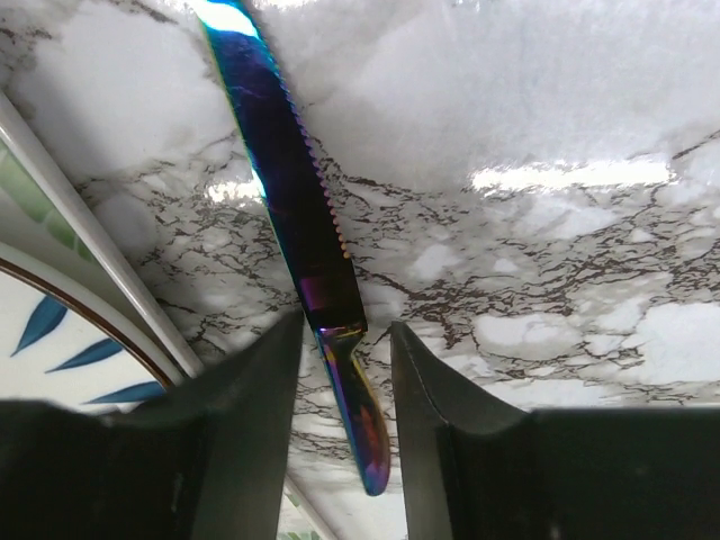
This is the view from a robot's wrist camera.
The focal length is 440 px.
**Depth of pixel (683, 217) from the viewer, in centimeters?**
Approximately 13.2 centimeters

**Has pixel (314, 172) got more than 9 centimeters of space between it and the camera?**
Yes

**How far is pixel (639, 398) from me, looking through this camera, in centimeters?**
Approximately 17.9 centimeters

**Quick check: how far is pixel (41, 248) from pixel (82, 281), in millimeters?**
Approximately 15 millimeters

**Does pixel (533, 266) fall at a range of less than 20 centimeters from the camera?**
Yes

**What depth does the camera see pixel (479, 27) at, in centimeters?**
Approximately 10.4 centimeters

